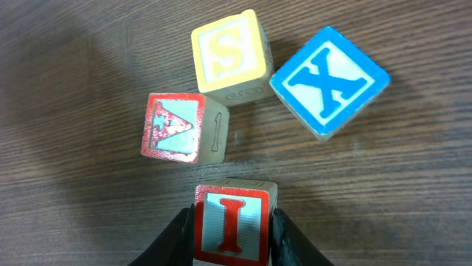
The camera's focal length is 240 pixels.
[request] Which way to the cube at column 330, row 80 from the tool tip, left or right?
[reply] right
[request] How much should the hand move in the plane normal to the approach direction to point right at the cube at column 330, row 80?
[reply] right 0.034 m, up 0.053 m
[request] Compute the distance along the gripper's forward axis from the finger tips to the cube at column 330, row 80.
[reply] roughly 0.012 m
